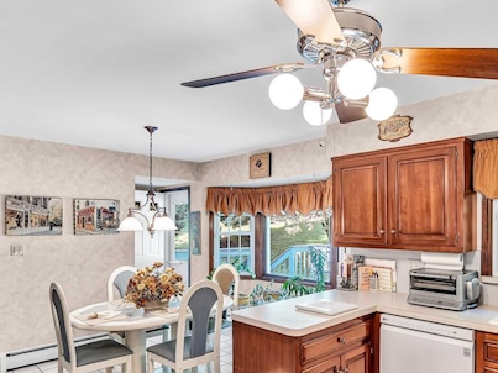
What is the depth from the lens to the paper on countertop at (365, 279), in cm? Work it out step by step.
Edges: (365, 265), (365, 290)
Real span across the line of sight: about 22.6 cm
Span in pixels = 290 - 265 = 25 px
Focal length: about 380 px
Depth = focal length * real span / span in pixels = 380 * 22.6 / 25 = 343.5 cm
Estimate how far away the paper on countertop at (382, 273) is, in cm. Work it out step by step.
Edges: (381, 258), (381, 290)
Real span across the line of sight: about 27.7 cm
Span in pixels = 290 - 258 = 32 px
Depth = focal length * real span / span in pixels = 380 * 27.7 / 32 = 328.9 cm
